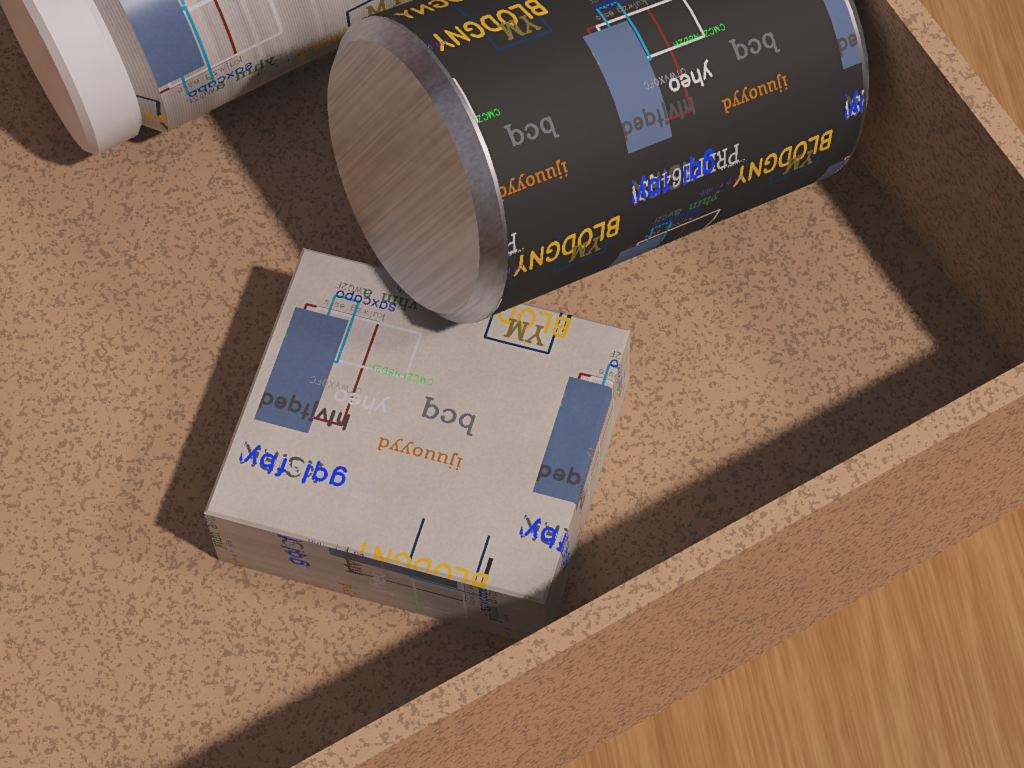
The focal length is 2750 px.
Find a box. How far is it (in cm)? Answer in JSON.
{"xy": [420, 449], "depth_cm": 63.9}
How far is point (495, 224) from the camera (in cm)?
60.2
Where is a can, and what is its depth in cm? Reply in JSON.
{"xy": [580, 131], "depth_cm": 60.7}
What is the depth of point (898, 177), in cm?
68.5
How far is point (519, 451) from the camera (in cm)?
63.8
